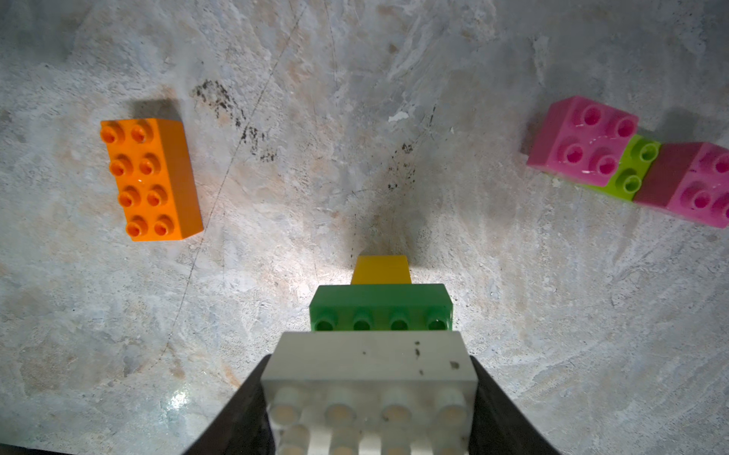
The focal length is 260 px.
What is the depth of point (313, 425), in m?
0.074
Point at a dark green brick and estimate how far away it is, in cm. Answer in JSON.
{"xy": [347, 307], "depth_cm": 10.7}
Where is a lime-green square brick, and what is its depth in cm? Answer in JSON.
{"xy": [641, 150], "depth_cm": 13.5}
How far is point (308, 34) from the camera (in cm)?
13.8
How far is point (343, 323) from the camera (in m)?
0.108
